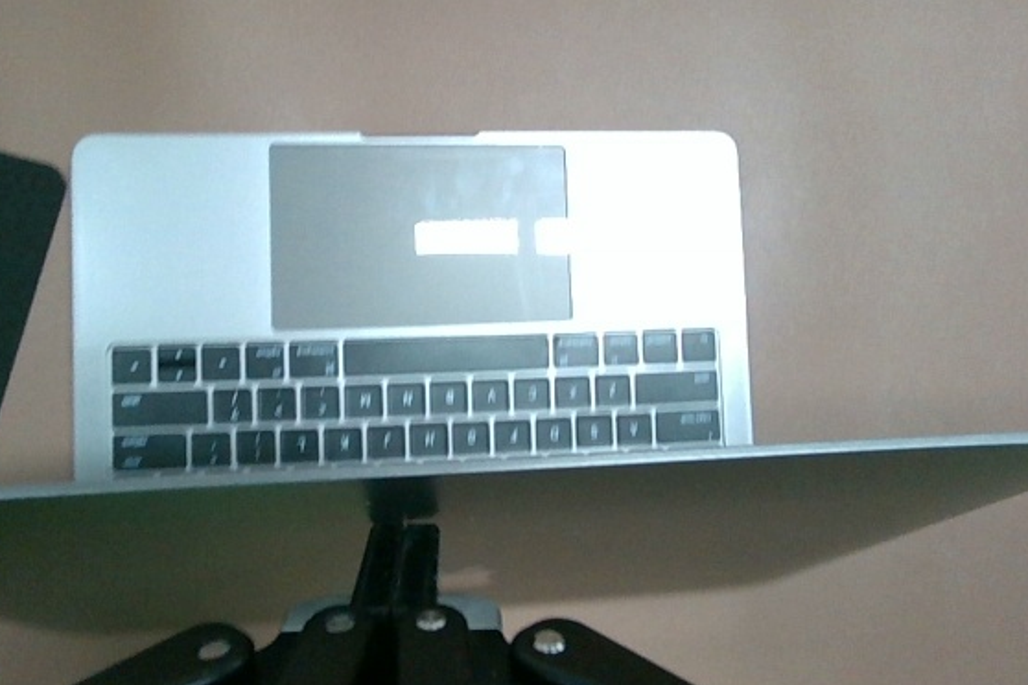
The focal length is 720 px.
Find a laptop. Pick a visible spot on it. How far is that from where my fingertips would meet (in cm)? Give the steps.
Where the fingertips would meet: pixel (404, 568), depth ≈ 16.4 cm
Laptop: pixel (310, 308), depth ≈ 31.3 cm
Forward = object depth − fingertip depth = 31.3 − 16.4 = 14.9 cm
Right of the fingertips ≈ -5.1 cm
Down from the fingertips ≈ -5.8 cm
Total distance = √(forward² + right² + down²) = √(14.9² + (-5.1)² + (-5.8)²) = 16.8 cm
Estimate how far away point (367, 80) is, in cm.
33.0
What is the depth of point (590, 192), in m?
0.331
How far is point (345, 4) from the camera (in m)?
0.332
